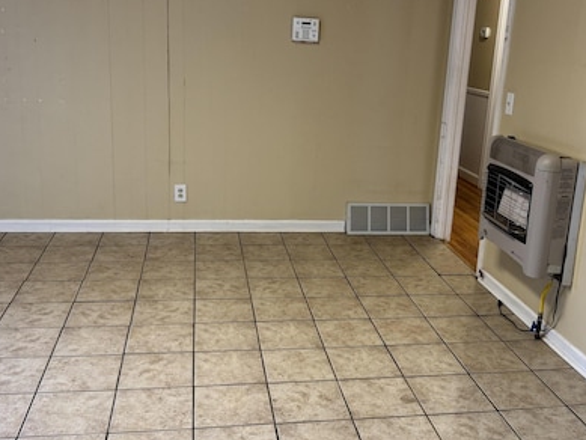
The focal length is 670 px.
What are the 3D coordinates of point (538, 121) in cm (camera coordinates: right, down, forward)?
(127, -51, 341)

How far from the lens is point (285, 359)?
3044 millimetres

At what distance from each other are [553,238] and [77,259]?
2743mm

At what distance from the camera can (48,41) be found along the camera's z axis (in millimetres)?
4344

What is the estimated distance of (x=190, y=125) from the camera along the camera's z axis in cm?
459

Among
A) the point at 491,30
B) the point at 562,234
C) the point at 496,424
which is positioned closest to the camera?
the point at 496,424

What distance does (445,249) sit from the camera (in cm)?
466

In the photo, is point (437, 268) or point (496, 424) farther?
point (437, 268)

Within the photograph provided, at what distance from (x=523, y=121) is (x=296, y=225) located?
6.20ft

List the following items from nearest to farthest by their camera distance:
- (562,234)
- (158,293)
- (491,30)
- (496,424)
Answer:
1. (496,424)
2. (562,234)
3. (158,293)
4. (491,30)

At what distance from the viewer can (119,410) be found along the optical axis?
2.61m

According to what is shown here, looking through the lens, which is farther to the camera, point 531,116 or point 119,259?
point 119,259

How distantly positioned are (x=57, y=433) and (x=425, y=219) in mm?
3186

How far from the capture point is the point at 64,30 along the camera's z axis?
4337 mm

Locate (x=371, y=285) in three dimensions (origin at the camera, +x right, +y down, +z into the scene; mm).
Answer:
(464, 386, 3953)

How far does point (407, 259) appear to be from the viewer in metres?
4.41

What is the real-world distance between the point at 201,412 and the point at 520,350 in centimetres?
157

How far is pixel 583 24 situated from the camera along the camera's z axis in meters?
3.00

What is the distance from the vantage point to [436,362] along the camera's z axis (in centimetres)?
306

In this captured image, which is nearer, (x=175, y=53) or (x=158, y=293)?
(x=158, y=293)

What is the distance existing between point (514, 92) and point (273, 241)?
190 cm

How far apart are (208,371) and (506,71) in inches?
91.8

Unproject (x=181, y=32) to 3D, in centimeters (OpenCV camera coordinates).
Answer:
(-73, -123, 443)
